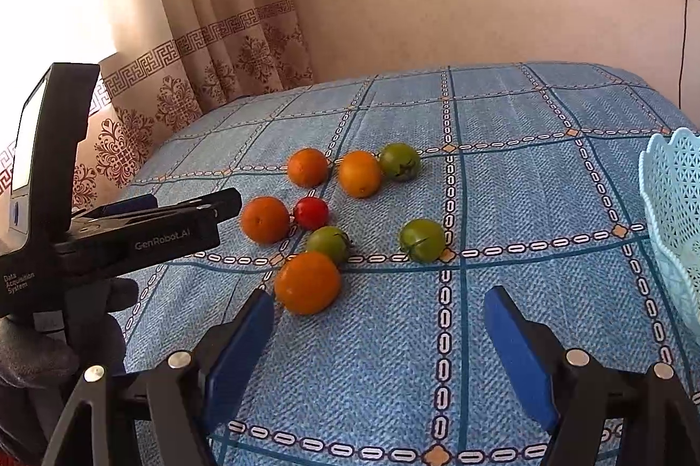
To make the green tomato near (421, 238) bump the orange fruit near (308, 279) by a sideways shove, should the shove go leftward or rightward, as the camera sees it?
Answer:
Leftward.
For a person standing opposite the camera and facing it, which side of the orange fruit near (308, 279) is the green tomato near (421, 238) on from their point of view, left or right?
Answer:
Left.
